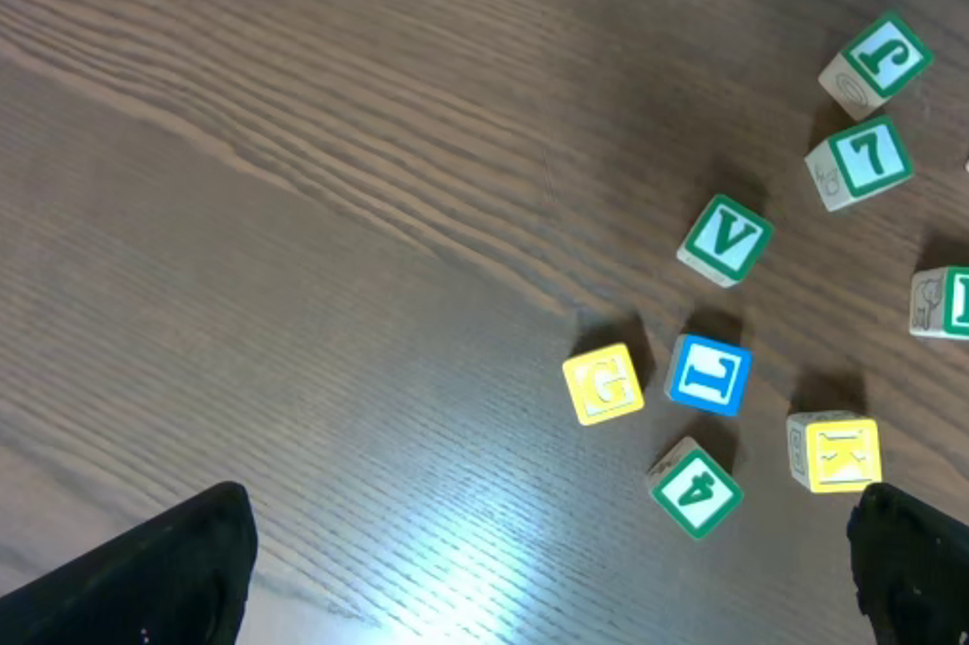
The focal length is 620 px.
Q1. After spinning the image half a turn, is the blue block at column 708, row 371 on the right-hand side?
A1. no

Q2. Suppose the blue block at column 708, row 371 gets flicked horizontally so it crosses the whole picture before leaving. Does it go left or right?
A2. left

